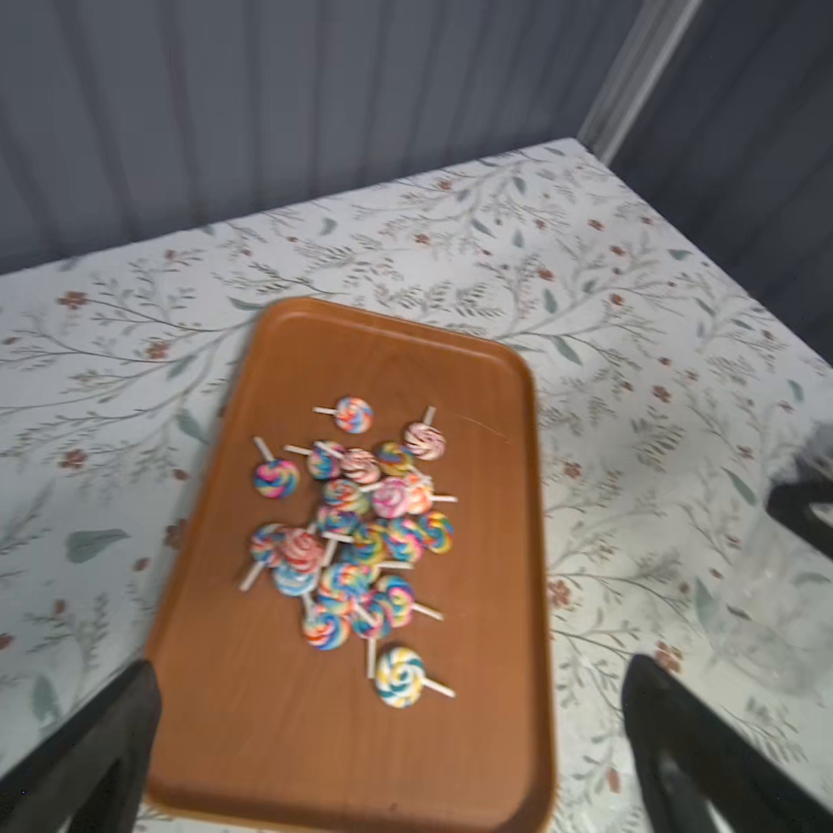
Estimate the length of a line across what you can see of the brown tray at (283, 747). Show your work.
Real span ≈ 22.5 cm
Edges: (177, 563), (543, 565)
Apparent span = sqrt((543 - 177)^2 + (565 - 563)^2) = 366 px
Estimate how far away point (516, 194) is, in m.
0.521
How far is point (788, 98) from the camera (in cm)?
47.3
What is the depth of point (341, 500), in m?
0.286
